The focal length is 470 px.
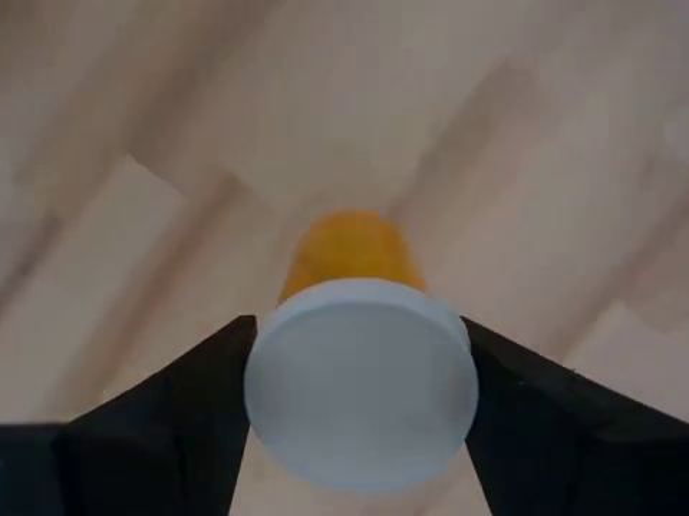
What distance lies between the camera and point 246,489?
28.2 cm

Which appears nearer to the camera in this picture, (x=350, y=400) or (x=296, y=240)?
(x=350, y=400)

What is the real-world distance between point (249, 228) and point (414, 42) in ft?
0.435

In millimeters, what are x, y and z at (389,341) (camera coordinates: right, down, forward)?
(8, 15, 86)

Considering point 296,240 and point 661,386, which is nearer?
point 296,240

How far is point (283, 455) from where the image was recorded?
9.1 centimetres

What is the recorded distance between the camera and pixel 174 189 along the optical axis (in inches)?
9.76

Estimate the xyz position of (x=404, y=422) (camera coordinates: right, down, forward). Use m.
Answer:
(0.011, 0.031, 0.089)

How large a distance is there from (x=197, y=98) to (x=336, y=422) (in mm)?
206

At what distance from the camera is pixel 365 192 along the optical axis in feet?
0.849

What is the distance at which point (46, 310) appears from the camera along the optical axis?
25.2 cm

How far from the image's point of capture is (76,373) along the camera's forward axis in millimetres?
260

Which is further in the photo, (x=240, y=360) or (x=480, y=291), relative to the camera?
(x=480, y=291)

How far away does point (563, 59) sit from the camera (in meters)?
0.257

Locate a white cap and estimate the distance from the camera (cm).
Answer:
(362, 384), 8.8 cm

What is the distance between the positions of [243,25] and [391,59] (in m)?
0.079

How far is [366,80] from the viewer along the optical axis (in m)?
0.249

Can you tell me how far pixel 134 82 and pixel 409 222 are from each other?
16.6 cm
